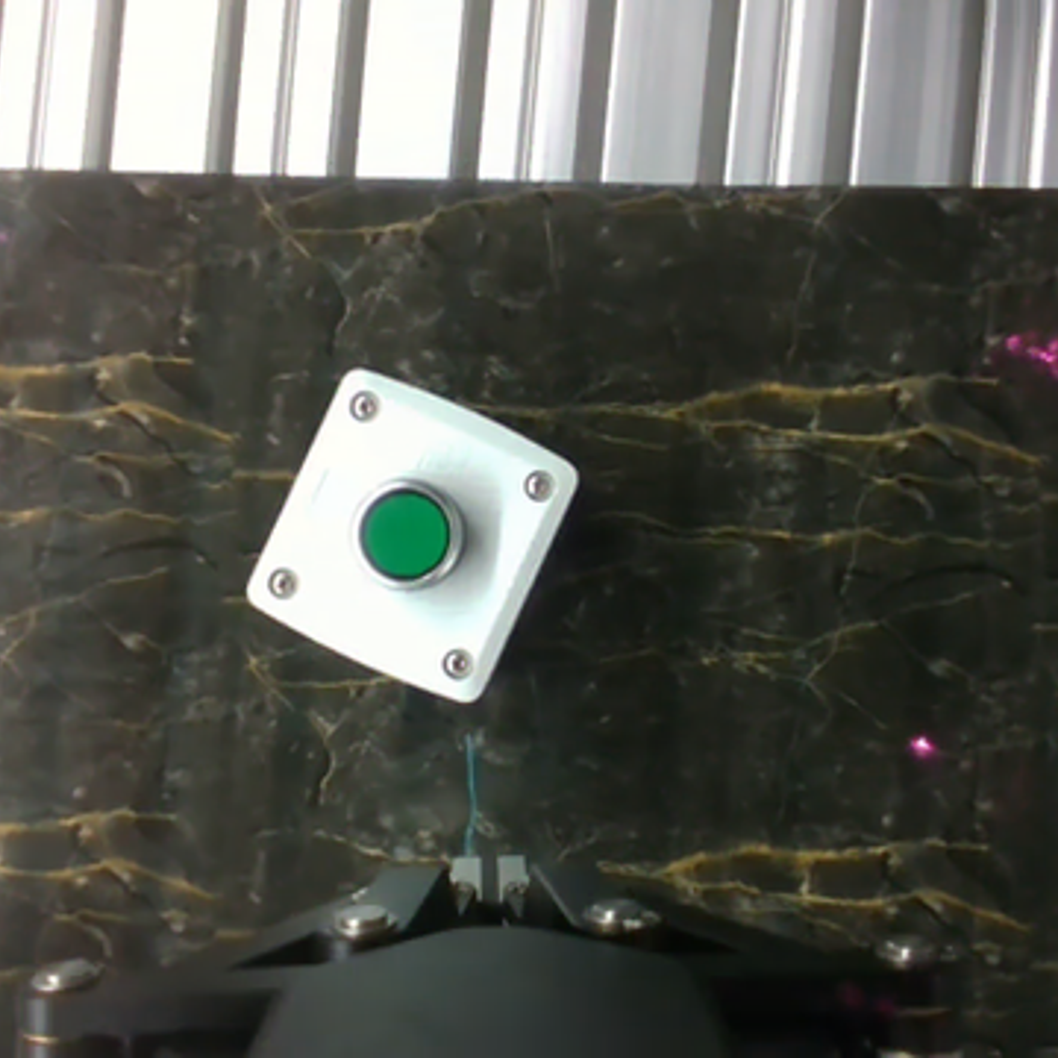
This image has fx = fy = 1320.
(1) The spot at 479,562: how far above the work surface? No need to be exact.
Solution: 72 mm
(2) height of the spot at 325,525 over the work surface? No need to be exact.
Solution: 71 mm
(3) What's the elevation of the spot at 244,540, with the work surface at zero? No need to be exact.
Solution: 0 mm
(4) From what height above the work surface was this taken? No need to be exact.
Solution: 423 mm
